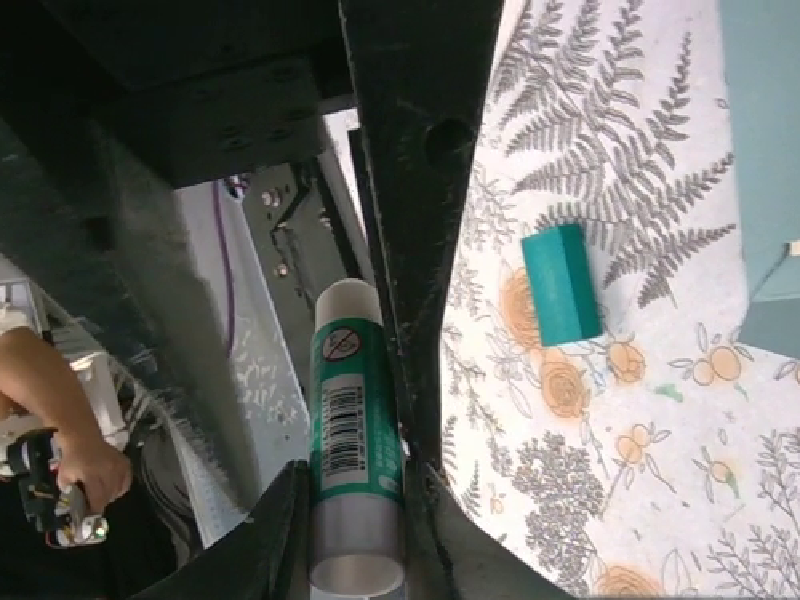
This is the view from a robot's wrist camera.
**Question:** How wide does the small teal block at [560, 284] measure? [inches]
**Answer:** It measures about 1.1 inches.

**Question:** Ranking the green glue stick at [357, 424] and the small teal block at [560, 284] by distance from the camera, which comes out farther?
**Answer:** Looks like the small teal block.

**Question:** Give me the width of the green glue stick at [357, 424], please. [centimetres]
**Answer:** Around 1.8 centimetres, I'd say.

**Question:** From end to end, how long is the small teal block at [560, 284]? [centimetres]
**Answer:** 5.1 centimetres.

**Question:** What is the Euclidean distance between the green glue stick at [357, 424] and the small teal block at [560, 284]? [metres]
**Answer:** It comes to 0.185 metres.

